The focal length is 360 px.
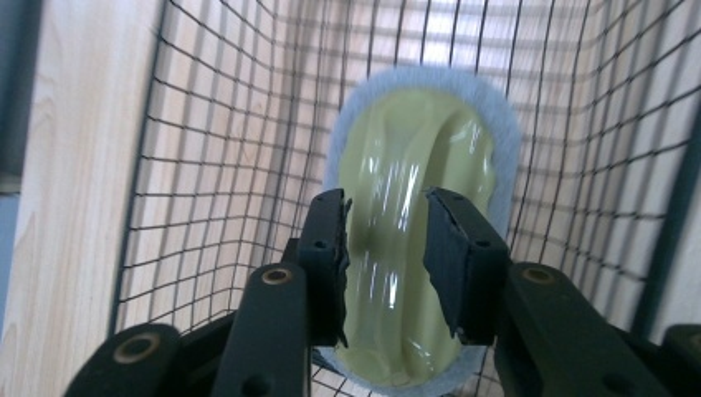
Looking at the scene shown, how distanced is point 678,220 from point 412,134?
7.7cm

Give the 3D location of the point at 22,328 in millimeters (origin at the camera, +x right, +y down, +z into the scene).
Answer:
(-248, 98, 269)

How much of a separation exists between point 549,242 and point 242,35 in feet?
0.613

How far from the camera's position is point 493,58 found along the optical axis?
0.516 feet

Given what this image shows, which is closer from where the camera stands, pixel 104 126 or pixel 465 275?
pixel 465 275

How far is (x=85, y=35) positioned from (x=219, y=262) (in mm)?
180

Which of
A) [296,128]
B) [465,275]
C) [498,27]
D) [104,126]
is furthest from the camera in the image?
[104,126]

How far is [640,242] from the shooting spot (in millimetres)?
142

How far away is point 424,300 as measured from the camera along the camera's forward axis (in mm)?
133

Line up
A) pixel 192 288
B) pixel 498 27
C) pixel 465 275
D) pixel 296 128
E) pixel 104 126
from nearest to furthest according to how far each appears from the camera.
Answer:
1. pixel 465 275
2. pixel 498 27
3. pixel 296 128
4. pixel 192 288
5. pixel 104 126

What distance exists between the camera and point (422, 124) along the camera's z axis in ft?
0.418

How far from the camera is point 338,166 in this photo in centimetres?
15.2

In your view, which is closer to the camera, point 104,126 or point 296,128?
point 296,128

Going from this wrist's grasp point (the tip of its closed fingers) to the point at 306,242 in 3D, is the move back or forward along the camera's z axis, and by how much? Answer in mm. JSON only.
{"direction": "back", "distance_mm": 36}

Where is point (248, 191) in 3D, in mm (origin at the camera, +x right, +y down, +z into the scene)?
(-57, -4, 200)

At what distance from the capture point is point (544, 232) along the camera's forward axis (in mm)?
153

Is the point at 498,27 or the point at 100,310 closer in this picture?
the point at 498,27

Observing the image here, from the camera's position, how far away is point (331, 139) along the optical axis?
0.163 meters

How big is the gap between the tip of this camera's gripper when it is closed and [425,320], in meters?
0.047

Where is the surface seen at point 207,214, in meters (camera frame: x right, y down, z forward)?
(-0.084, 0.009, 0.210)

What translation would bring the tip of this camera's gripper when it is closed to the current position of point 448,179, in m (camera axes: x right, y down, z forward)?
(0.027, -0.015, 0.019)

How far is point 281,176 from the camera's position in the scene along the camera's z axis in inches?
7.57

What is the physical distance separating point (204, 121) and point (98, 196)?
0.328ft

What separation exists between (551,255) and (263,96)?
0.161m

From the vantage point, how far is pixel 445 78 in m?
0.145

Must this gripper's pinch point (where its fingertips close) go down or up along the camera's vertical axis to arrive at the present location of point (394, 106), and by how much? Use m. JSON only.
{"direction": "up", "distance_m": 0.042}

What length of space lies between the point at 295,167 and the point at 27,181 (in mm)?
220
